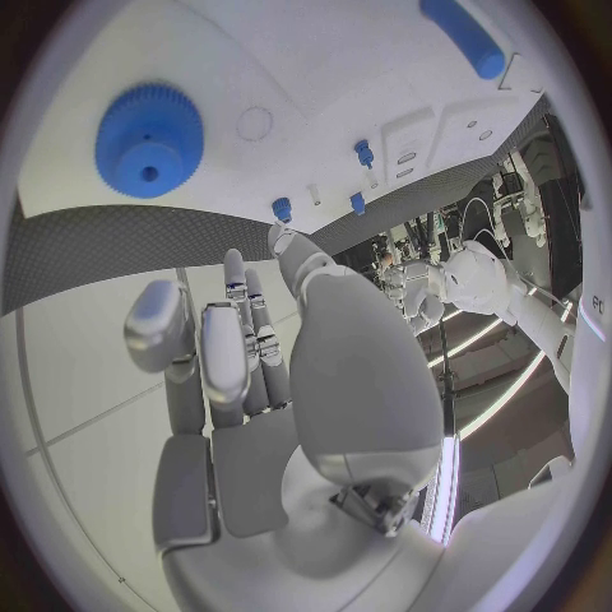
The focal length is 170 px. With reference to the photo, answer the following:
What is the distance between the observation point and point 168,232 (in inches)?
5.84

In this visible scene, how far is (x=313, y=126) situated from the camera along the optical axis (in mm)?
100

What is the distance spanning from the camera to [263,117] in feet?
0.265

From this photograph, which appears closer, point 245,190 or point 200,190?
point 200,190

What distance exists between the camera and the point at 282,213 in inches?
7.36

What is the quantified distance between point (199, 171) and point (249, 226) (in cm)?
12.8

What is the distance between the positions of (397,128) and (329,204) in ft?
0.470

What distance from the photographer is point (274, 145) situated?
0.107 meters

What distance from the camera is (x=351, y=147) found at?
0.130 meters

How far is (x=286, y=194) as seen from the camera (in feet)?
0.588

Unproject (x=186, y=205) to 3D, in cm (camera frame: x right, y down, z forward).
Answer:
(-10.4, -7.3, 12.7)

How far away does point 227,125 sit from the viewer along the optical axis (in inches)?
2.99

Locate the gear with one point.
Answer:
[149,139]

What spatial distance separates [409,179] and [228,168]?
0.262 metres

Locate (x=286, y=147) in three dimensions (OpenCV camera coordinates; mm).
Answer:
(-11, -99, 112)

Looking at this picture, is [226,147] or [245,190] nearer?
[226,147]

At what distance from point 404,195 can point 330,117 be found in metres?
0.290
